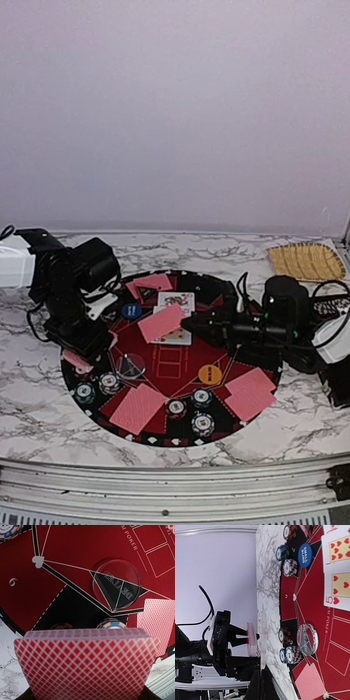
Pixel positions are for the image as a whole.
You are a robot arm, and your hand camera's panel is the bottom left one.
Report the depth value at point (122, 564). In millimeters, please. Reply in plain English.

About 131 mm from the camera.

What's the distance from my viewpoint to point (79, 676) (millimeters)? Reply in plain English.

Depth: 48 mm.

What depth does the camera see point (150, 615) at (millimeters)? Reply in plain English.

Estimated at 161 mm.

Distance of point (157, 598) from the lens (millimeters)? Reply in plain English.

154 mm or so.

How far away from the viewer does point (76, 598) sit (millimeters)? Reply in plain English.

148 mm.

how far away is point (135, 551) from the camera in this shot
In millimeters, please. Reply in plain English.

Roughly 134 mm from the viewpoint.

